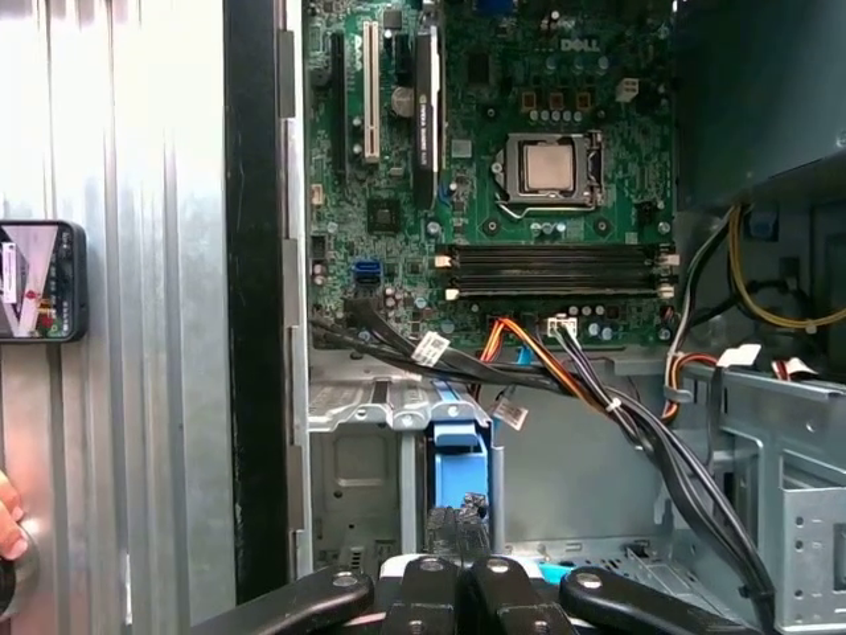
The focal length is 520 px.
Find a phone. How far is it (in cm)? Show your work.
Position in the image: (42, 252)
Edges: (43, 221), (43, 341)
Apparent span = 341 - 221 = 120 px
True span ≈ 7.8 cm
Depth = focal length * true span / apparent span = 520 * 7.8 / 120 = 33.8 cm
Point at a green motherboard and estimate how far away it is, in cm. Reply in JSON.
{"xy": [553, 91], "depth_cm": 34.5}
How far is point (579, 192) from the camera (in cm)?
34.5
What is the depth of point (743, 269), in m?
0.368
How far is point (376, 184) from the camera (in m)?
0.341
